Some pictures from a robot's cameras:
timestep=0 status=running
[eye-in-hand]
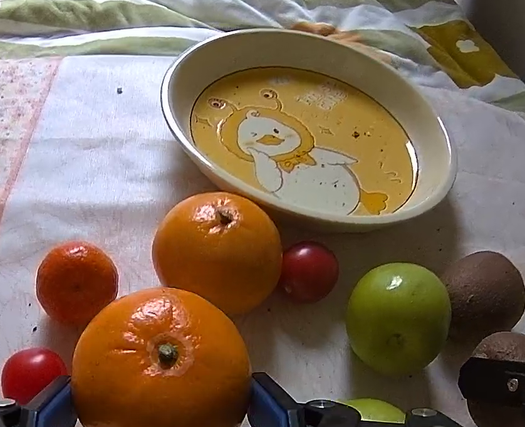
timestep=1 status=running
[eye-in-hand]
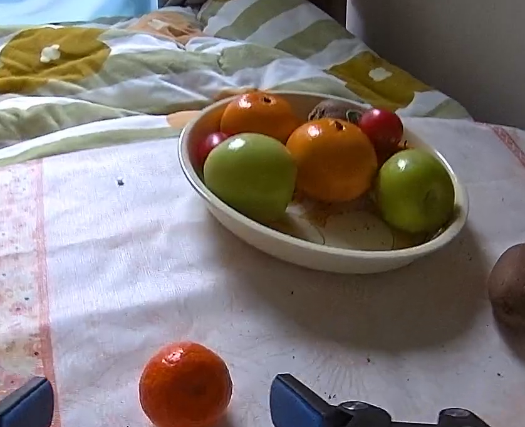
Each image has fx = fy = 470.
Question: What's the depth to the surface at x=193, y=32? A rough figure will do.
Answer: ~114 centimeters

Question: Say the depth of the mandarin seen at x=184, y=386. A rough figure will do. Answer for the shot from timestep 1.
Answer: ~17 centimeters

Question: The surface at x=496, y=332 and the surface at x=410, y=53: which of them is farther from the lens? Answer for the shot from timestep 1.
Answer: the surface at x=410, y=53

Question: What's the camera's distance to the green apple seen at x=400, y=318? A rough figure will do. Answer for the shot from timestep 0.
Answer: ~20 centimeters

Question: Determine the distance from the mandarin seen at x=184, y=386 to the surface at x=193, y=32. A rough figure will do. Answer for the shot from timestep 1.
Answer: ~112 centimeters

